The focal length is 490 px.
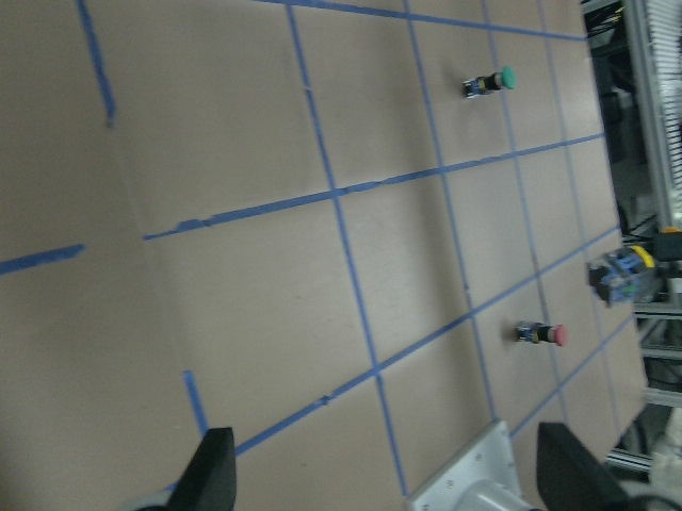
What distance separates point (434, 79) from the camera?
2.584 ft

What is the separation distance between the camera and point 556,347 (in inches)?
39.91

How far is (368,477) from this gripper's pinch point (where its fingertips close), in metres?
0.541

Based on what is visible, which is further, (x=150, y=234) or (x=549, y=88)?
(x=549, y=88)

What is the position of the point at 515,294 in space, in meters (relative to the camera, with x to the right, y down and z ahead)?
(0.318, 0.069, 0.920)

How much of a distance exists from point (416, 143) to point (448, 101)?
119 mm

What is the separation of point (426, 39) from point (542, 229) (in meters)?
0.456

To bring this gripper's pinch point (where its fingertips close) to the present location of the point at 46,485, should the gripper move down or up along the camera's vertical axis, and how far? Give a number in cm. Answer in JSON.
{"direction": "down", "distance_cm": 13.2}

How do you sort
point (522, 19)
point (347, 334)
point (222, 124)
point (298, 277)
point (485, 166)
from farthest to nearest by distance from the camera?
point (522, 19)
point (485, 166)
point (347, 334)
point (298, 277)
point (222, 124)

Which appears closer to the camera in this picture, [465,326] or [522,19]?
[465,326]

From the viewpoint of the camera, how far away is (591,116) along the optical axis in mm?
1209

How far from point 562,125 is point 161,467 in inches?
40.66

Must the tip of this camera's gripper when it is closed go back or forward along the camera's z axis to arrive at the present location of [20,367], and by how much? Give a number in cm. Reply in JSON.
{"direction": "forward", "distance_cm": 23.8}

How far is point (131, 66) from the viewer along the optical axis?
469mm

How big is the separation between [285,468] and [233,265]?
0.240 meters

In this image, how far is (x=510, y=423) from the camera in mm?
883

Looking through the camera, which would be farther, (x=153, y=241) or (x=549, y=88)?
(x=549, y=88)

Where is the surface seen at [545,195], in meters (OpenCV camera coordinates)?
(0.415, -0.129, 1.022)

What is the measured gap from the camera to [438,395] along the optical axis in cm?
75.5

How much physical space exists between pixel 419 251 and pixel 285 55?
0.332 meters

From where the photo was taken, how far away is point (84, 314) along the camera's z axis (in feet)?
1.419

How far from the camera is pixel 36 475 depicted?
40.2cm

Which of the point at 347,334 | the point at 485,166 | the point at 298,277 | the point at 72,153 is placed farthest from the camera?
the point at 485,166

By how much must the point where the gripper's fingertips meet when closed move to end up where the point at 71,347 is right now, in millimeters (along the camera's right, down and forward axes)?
(-246, 20, 264)

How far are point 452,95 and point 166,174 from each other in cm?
51.9

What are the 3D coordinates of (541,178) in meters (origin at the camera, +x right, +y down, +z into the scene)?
(0.406, -0.163, 1.015)

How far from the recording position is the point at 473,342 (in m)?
0.825
